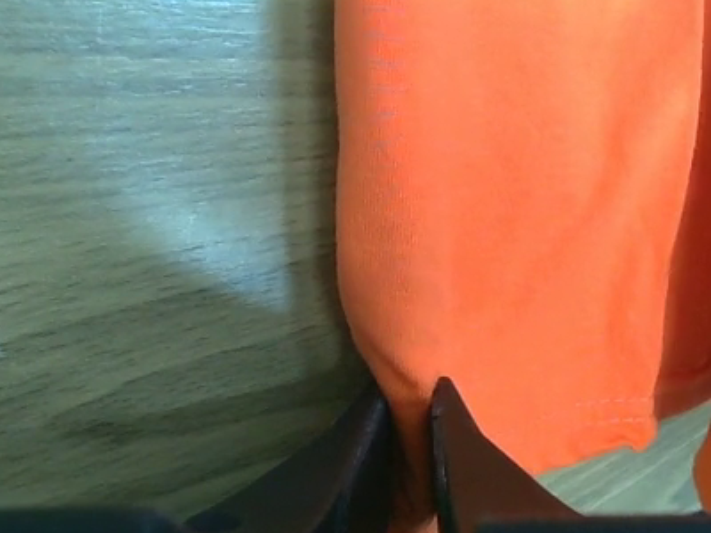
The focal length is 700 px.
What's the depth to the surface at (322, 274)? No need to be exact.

136 millimetres.

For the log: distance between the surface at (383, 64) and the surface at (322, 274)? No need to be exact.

40 millimetres.

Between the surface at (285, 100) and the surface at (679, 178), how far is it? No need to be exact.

113 millimetres.

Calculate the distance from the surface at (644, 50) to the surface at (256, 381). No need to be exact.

118 millimetres.

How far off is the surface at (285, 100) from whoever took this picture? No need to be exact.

123 millimetres.

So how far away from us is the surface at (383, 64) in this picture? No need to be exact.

123 millimetres.

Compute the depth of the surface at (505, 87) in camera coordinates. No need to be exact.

143 millimetres.

